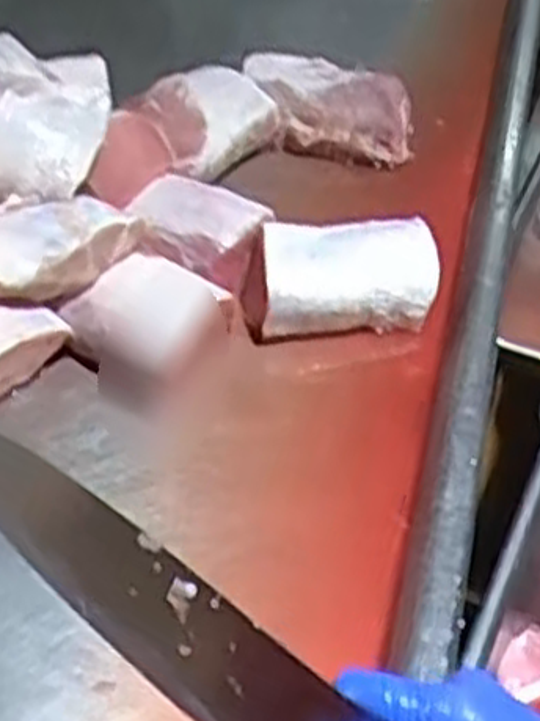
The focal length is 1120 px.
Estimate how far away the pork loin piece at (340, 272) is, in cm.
99.9
